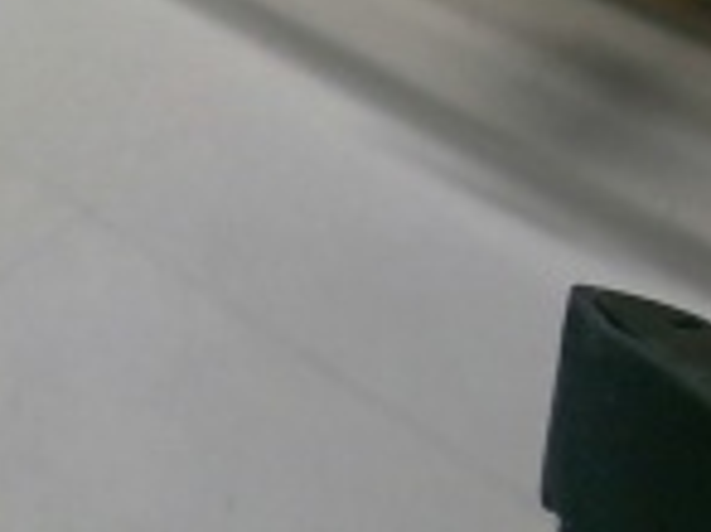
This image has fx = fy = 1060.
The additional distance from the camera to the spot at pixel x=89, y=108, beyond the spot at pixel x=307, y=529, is 51 mm.
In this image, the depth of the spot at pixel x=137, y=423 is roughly 166 mm.
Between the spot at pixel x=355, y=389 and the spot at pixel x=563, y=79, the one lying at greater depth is the spot at pixel x=563, y=79.
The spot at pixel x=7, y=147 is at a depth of 200 mm.
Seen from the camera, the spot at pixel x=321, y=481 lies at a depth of 164 mm.
